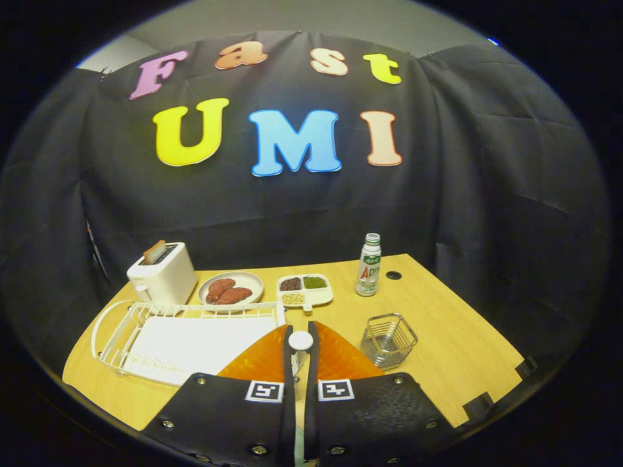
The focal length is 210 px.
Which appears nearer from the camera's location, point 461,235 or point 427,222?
point 461,235

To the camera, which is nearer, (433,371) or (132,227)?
(433,371)

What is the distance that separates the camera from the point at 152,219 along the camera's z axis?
0.667 m

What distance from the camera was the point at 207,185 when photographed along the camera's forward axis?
2.323ft

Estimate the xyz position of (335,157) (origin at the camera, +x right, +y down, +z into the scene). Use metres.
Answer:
(0.098, -0.357, 0.813)

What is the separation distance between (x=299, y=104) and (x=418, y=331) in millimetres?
963

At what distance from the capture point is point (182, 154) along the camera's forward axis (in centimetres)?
65.2

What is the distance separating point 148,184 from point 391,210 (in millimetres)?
1046

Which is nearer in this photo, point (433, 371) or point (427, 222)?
point (433, 371)

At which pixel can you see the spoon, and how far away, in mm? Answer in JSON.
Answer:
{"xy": [300, 342], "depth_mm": 108}

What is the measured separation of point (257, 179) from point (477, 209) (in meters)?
0.929

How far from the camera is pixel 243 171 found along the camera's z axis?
73.5 centimetres

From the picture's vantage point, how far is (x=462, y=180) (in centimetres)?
77.4

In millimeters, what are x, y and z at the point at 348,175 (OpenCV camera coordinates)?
(155, -277, 845)

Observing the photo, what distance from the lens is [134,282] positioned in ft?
1.214

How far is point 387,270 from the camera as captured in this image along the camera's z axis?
696mm

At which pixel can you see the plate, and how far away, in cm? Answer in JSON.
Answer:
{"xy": [255, 285], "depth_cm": 60.5}

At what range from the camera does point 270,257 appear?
2.768ft

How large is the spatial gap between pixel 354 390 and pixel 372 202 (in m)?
0.906
